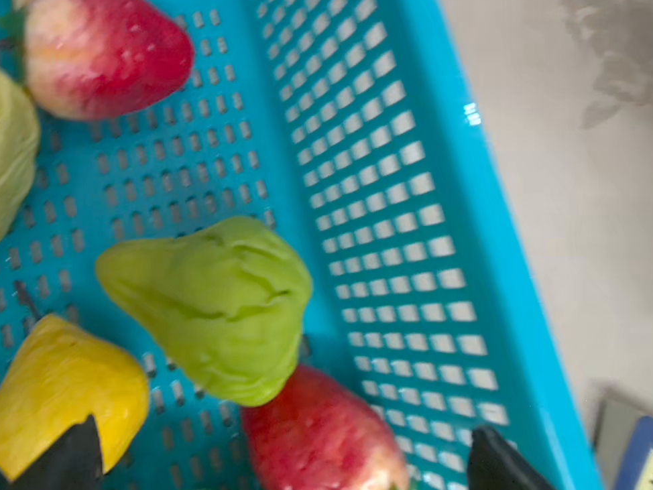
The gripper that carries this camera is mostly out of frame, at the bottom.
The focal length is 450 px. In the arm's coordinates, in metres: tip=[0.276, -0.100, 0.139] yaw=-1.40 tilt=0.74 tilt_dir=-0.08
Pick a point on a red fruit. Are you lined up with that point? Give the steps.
Red fruit: at (328, 459)
Going straight down, the gripper lands at: (233, 396)
Error right in the image ≈ 0.038 m
Error up in the image ≈ -0.024 m
Image right, in the arm's axes = (cos(yaw), sin(yaw)) = (cos(-1.40), sin(-1.40)) = (0.170, -0.985)
Image up, in the arm's axes = (-sin(yaw), cos(yaw)) = (0.985, 0.170)
Move = error right · image right + error up · image up = 0.038 · (0.170, -0.985) + (-0.024) · (0.985, 0.170) = (-0.017, -0.042) m
Goal = tip + move = (0.276, -0.100) + (-0.017, -0.042) = (0.259, -0.142) m
Distance to move = √((-0.017)² + (-0.042)²) = 0.045 m
Lined up (within 0.02 m)? 0.045 ≥ 0.02, so no
